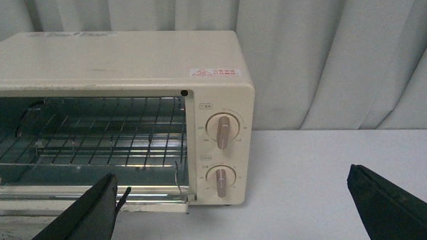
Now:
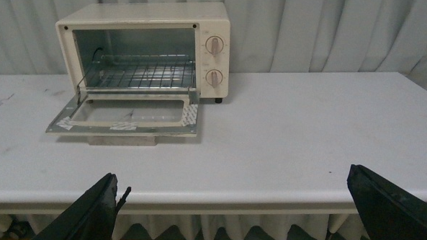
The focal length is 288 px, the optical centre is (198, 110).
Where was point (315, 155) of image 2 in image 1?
[315, 156]
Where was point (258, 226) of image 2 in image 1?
hidden
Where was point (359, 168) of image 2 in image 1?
on the gripper
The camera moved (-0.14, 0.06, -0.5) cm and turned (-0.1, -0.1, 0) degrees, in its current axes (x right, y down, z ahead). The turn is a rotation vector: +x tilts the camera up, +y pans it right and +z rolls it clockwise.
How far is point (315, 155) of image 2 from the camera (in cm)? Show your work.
Same point in image 1: (315, 156)
Lens distortion: small
Without the rotation = (315, 156) rotated by (0.1, 0.1, 0) degrees = (316, 156)
Parallax in x = 316 − 315 = 1 px, too small to triangulate
Estimated depth ≈ 52.0 cm
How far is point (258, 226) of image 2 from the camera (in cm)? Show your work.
Same point in image 1: hidden, so can't triangulate
Estimated depth ≈ 111.3 cm
